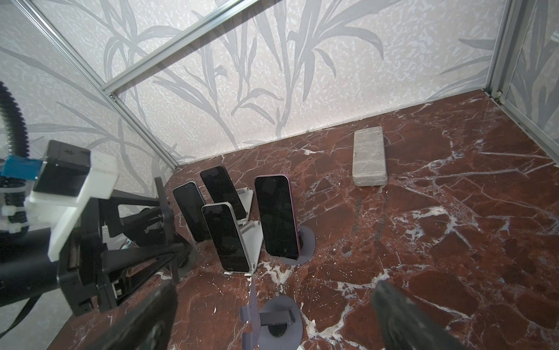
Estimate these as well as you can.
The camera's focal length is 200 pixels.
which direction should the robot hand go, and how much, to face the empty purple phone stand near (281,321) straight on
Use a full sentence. The end effector points straight at the empty purple phone stand near (281,321) after shifting 11 mm to the right and 242 mm down.
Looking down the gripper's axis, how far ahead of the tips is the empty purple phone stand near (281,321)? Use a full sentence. The along-axis distance from the fingertips to the empty purple phone stand near (281,321) works out to 121 mm.
